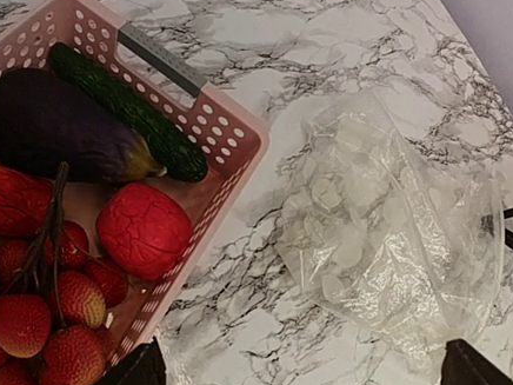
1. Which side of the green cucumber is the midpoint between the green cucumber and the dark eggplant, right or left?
left
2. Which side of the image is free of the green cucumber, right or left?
right
